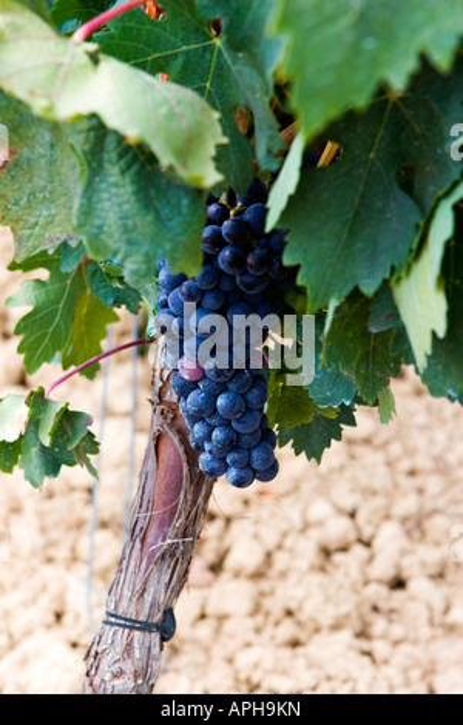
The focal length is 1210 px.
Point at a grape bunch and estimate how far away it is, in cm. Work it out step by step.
Pixel: (218, 372)
Edges: (227, 480), (233, 199)
Span in pixels = √((233 - 227)² + (480 - 199)²) = 281 px
Real span ≈ 15.5 cm
Depth = focal length · real span / span in pixels = 1210 · 15.5 / 281 = 66.7 cm
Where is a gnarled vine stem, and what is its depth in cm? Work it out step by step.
Pixel: (150, 553)
Edges: (119, 691), (168, 377)
Span in pixels = √((168 - 119)² + (691 - 377)²) = 318 px
Real span ≈ 22.6 cm
Depth = focal length · real span / span in pixels = 1210 · 22.6 / 318 = 86.0 cm
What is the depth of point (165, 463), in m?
0.84
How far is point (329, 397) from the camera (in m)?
0.69
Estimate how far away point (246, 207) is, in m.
0.65
